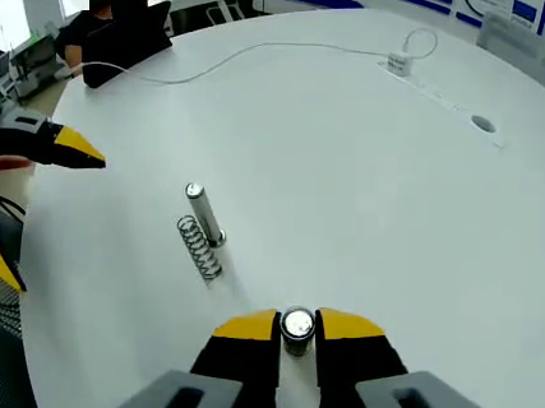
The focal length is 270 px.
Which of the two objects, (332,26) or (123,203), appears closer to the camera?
(123,203)

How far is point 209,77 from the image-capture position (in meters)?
0.388

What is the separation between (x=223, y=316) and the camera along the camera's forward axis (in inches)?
6.45

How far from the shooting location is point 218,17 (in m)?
1.814

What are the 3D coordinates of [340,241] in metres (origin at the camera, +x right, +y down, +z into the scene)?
(0.050, 0.028, 0.194)

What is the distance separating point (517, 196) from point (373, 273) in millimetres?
203

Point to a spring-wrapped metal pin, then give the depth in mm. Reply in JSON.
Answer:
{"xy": [296, 327], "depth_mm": 109}

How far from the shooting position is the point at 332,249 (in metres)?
0.190

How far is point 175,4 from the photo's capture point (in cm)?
147.2

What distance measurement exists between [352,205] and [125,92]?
0.418 metres

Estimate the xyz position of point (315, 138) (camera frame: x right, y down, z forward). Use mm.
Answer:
(45, -68, 271)

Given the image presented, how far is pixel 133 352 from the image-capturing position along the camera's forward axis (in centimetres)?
14.6

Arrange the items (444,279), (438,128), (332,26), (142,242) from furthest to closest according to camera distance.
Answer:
1. (332,26)
2. (438,128)
3. (142,242)
4. (444,279)

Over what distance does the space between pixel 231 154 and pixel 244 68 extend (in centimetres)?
22.3

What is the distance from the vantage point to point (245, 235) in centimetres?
20.3

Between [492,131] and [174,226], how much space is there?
1.343ft

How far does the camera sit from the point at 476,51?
0.540 meters

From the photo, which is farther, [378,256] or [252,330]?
[378,256]
